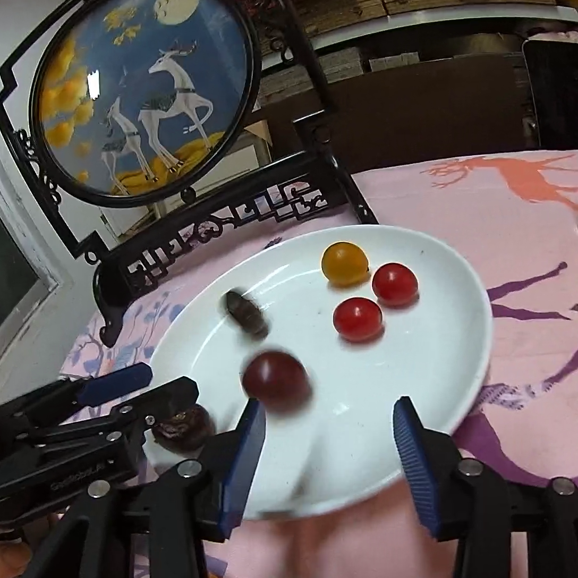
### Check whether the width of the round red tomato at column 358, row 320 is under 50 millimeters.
yep

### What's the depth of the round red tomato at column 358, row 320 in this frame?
209 millimeters

